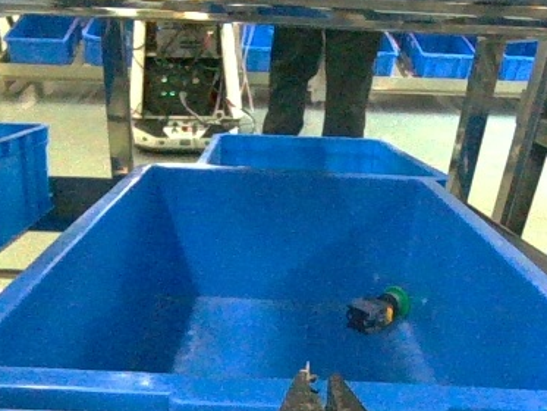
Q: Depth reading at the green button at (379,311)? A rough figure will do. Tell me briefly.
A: I'd estimate 0.67 m.
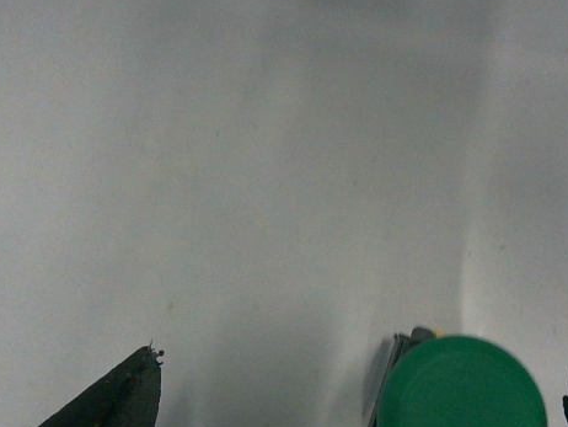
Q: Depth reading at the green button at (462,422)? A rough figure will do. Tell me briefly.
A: I'd estimate 0.10 m.
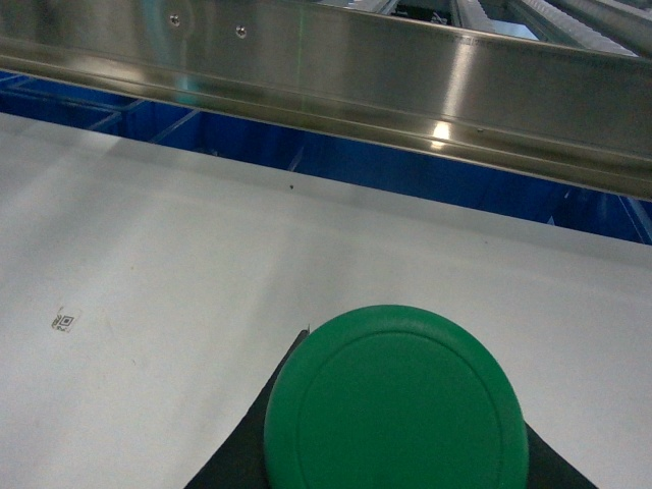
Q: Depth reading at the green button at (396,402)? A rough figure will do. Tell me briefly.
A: I'd estimate 0.06 m.
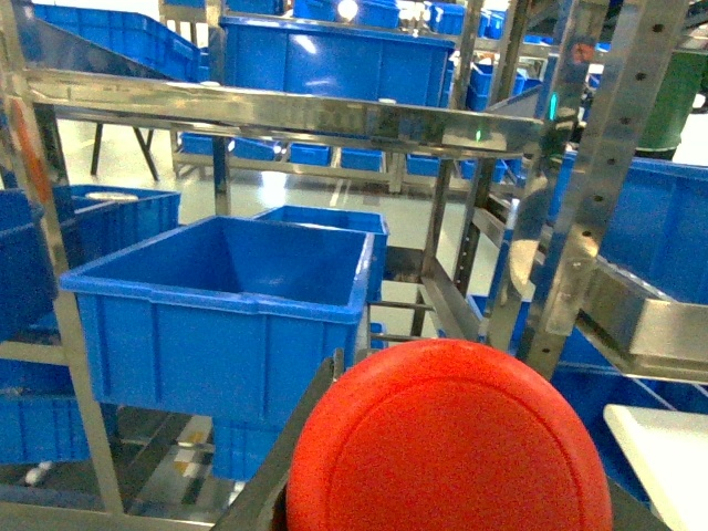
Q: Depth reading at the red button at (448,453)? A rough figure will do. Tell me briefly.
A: I'd estimate 0.06 m.
